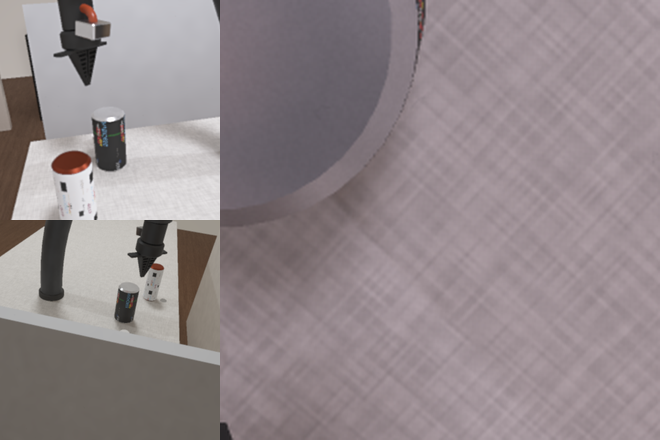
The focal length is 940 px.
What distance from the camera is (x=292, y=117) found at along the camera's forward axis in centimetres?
14.9

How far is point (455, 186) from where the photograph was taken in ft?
0.91

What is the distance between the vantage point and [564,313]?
0.29 meters

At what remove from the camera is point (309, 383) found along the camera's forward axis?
29.3 cm
